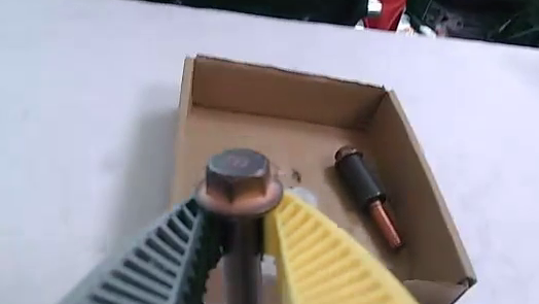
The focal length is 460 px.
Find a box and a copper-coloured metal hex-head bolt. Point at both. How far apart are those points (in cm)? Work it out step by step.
Box: at (294, 116), depth ≈ 34.6 cm
Copper-coloured metal hex-head bolt: at (240, 191), depth ≈ 10.3 cm
Offset across the image ≈ 3.4 cm
Depth offset = 34.6 − 10.3 = 24.3 cm
Distance = √(offset across the image² + depth offset²) = √(3.4² + 24.3²) = 24.5 cm
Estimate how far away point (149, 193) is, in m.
0.27
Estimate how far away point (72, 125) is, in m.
0.30
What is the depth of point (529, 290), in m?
0.28
